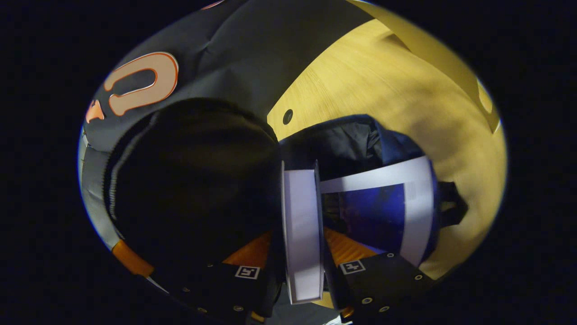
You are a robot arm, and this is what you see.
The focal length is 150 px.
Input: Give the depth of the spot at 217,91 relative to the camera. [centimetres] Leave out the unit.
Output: 34.9
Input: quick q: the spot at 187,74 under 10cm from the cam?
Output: no
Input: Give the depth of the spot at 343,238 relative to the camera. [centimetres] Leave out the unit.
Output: 10.9
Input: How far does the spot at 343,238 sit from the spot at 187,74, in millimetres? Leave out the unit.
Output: 507
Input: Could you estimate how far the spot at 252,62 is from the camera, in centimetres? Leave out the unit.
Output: 29.0
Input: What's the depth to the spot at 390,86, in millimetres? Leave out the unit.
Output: 167
